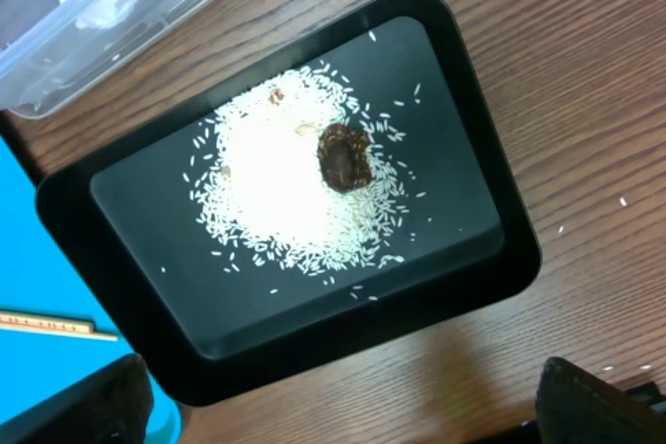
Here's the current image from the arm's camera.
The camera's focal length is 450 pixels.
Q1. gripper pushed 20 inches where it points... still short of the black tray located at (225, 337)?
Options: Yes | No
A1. No

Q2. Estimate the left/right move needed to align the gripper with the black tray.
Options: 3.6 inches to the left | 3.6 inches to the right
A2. 3.6 inches to the left

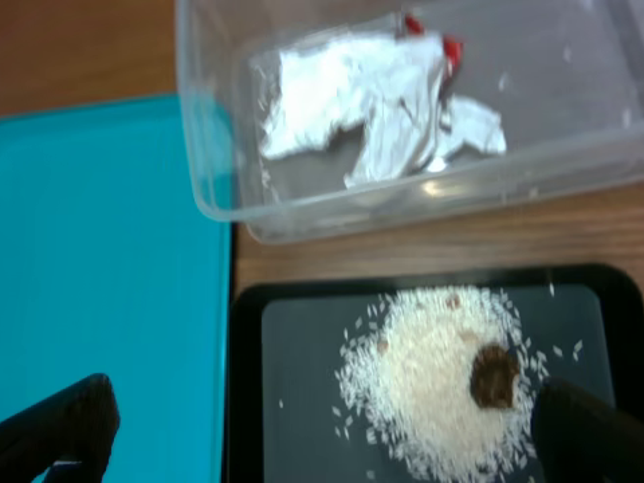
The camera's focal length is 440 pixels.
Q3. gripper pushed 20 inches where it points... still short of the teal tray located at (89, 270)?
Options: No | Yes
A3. No

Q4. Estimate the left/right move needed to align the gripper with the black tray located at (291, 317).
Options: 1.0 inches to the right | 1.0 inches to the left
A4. 1.0 inches to the left

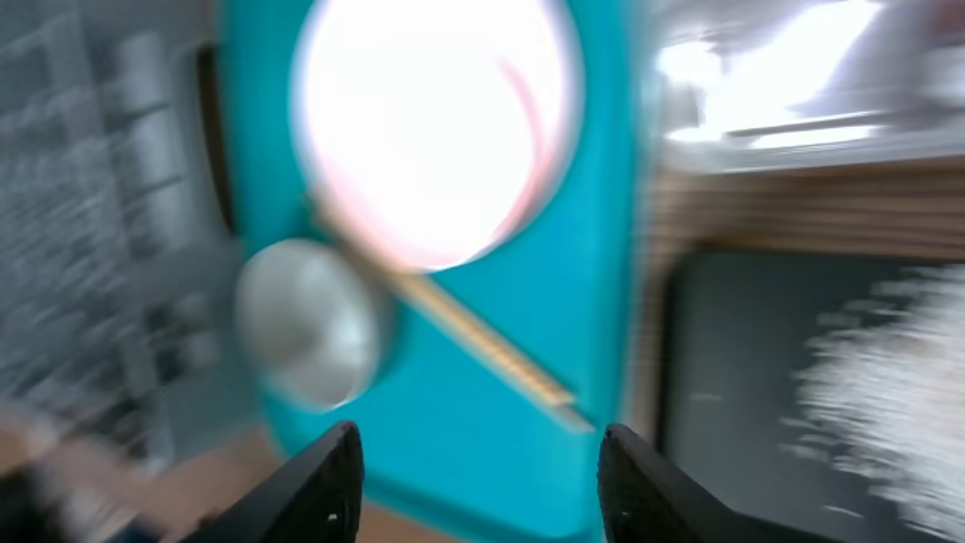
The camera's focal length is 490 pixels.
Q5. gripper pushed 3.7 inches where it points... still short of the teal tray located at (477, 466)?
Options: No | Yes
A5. Yes

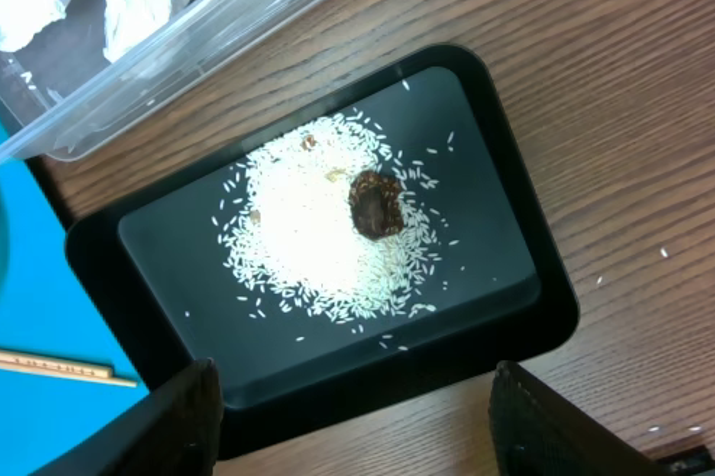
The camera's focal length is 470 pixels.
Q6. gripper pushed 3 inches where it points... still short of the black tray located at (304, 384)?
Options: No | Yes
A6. Yes

